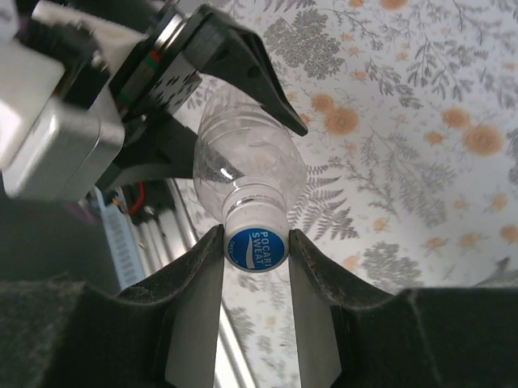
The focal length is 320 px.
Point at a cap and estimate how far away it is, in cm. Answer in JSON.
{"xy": [256, 246], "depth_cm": 13.6}
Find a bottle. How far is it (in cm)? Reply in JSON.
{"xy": [248, 163], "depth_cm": 16.6}
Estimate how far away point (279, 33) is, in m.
0.525
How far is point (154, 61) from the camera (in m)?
0.161
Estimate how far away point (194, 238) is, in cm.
44.9
